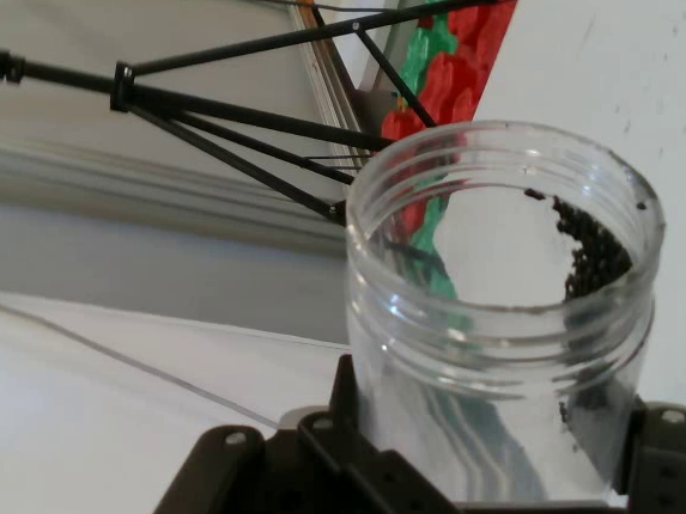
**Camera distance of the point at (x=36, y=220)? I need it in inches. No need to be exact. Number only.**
40

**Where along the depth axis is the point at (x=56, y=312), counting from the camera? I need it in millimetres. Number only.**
861

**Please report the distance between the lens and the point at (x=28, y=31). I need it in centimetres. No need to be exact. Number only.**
176

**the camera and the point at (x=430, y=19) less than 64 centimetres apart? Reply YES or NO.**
NO

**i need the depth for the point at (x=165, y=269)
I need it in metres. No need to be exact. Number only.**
1.01

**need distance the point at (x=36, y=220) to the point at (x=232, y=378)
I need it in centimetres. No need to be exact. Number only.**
38

